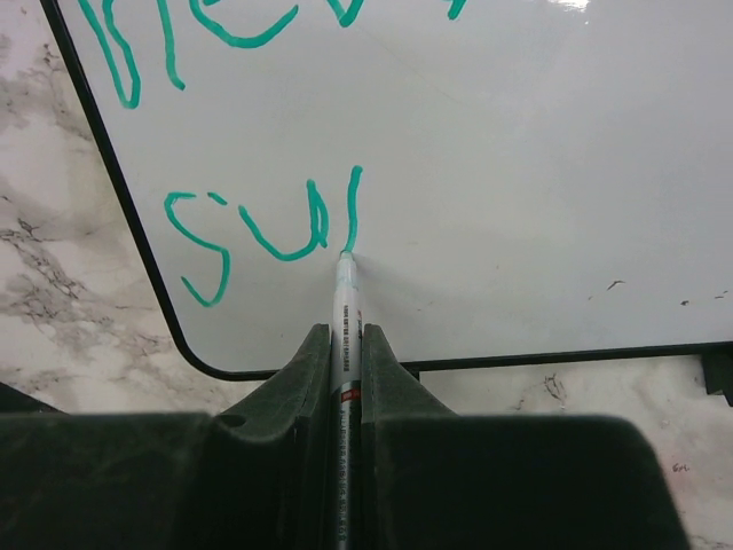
Operator: Let me know whether the point at x=245, y=205 is farther from the camera than 35 centimeters.
Robot: No
Operator: Give an estimate of the distance between the point at x=471, y=107 and the point at x=245, y=205. [centimetres]
Robot: 9.3 centimeters
Operator: the depth at the point at x=471, y=107 (centimetres)?
Robot: 15.6 centimeters
Operator: How far into the scene is the point at x=578, y=152, counting from the camera (centimetres)?
Robot: 16.1 centimeters
Operator: Would the point at x=496, y=399 be farther from the viewpoint than the point at x=209, y=293?
Robot: Yes
Operator: Now find how far the point at x=578, y=152 is from the point at x=209, y=293. [centimetres]
Robot: 16.0 centimeters
Operator: How far back from the lens is the point at x=454, y=198 (centimetres)?
Robot: 17.2 centimeters
